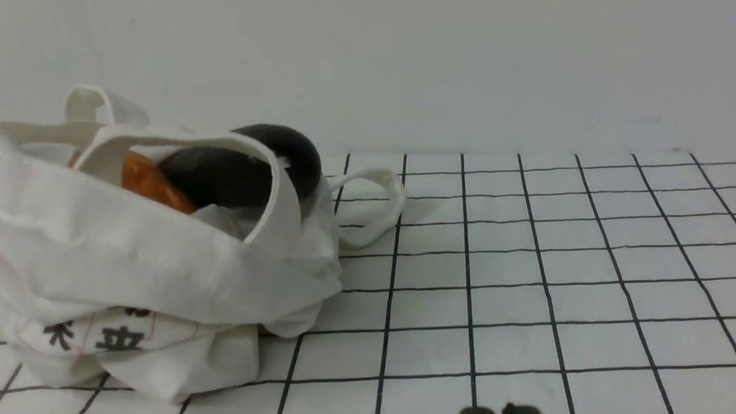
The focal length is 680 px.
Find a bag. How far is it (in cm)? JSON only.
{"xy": [136, 288], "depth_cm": 28.8}
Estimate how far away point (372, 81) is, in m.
0.573
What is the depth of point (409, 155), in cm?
61.5
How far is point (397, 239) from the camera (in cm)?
49.3
